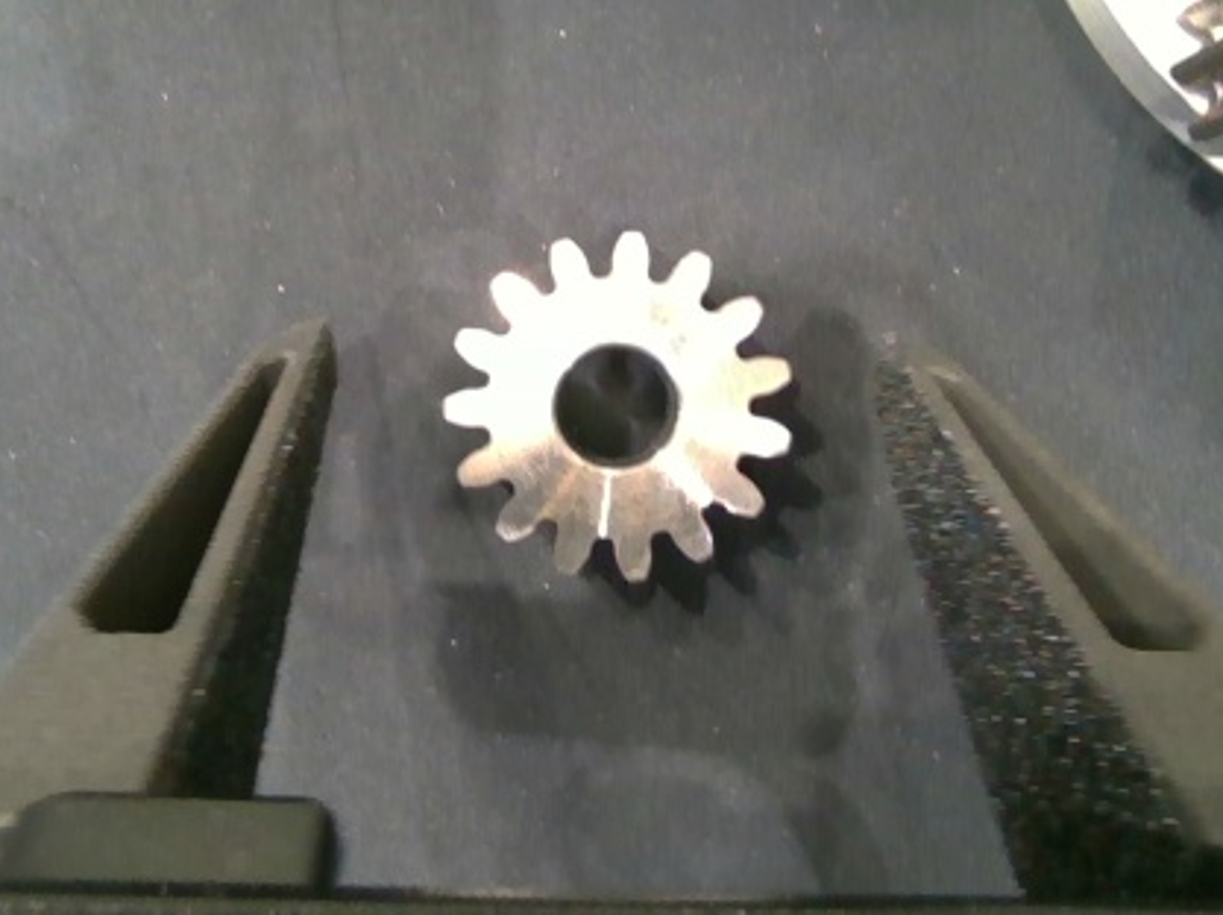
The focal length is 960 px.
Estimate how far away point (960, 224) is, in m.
0.137
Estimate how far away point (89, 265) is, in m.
0.145
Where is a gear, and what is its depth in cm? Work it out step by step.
Pixel: (617, 491)
Opposite edges: (487, 381), (787, 435)
Apparent size = sqrt((787 - 487)^2 + (435 - 381)^2) = 305 px
Physical size: about 3.7 cm
Depth = focal length * physical size / apparent size = 960 * 3.7 / 305 = 11.6 cm
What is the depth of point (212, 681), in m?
0.073
